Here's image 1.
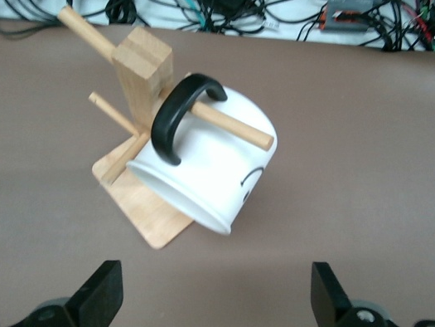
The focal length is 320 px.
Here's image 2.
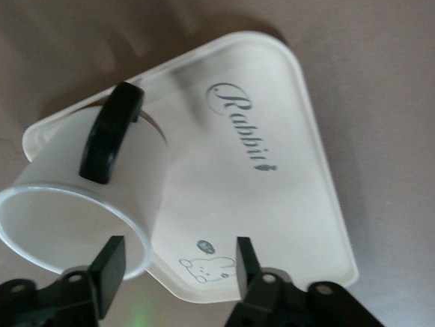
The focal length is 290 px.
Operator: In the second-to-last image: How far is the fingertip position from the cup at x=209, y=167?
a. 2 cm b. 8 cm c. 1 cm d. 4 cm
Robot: b
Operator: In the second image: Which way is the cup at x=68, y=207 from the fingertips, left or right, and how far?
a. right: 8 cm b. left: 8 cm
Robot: b
